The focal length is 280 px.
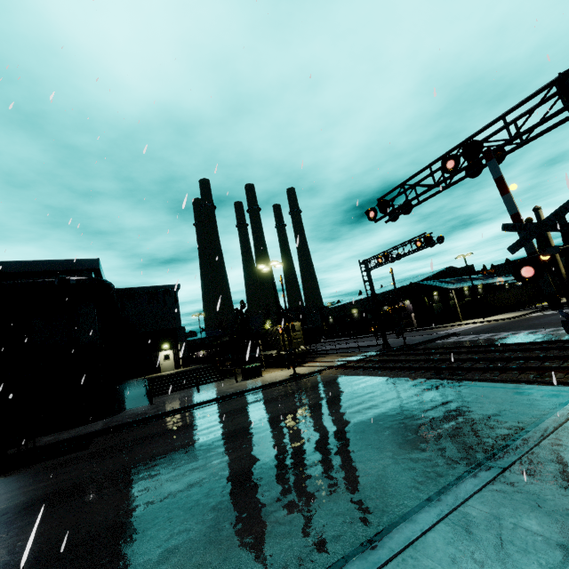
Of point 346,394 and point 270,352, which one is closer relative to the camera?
point 346,394

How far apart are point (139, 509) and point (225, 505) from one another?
217cm

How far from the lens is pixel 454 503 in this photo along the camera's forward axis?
429cm

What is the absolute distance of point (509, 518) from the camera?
383 cm

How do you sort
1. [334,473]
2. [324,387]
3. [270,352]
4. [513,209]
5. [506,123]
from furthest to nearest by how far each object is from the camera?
[270,352], [324,387], [506,123], [513,209], [334,473]

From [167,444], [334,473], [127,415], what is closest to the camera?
[334,473]

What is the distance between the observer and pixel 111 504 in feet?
22.9

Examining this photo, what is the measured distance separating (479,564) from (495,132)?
1249 centimetres

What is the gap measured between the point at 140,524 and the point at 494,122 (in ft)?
49.4

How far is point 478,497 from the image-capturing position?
4.36 metres

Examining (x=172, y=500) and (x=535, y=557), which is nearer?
(x=535, y=557)

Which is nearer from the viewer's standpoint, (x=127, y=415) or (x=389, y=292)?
(x=127, y=415)

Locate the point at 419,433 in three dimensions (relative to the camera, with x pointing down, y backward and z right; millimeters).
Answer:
(4022, -7684, 3638)

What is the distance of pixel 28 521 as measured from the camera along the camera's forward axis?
22.7 feet

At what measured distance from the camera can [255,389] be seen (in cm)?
1903

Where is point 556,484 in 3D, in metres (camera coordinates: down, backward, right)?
(3.03, -4.32, 4.14)

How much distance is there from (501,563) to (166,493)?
22.4 feet

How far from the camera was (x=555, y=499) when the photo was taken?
402 centimetres

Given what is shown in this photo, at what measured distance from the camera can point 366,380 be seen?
1592cm

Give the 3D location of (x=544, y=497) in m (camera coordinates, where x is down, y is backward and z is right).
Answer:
(3.07, -4.10, 3.75)

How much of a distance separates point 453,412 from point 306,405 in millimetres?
6094

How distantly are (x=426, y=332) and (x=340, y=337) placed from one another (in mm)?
29393

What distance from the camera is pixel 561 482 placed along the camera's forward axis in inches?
171
